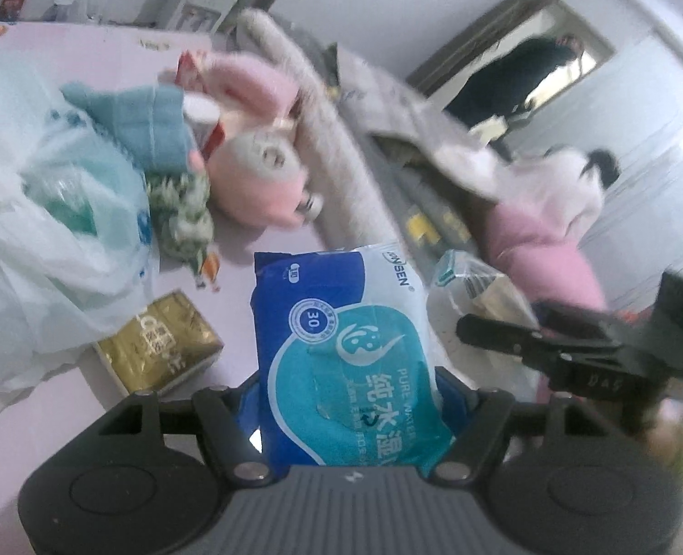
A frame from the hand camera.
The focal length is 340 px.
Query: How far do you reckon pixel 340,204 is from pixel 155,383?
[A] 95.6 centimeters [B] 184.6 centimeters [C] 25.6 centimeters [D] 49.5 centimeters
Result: [C]
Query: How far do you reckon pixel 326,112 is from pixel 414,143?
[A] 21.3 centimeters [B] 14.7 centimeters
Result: [A]
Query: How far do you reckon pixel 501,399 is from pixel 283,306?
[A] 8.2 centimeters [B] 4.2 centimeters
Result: [A]
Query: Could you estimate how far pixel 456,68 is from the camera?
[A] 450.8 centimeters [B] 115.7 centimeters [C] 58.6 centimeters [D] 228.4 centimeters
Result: [D]
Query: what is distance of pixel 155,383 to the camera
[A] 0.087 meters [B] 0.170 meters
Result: [B]
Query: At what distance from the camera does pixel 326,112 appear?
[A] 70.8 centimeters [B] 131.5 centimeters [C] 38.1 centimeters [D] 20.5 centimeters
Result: [C]
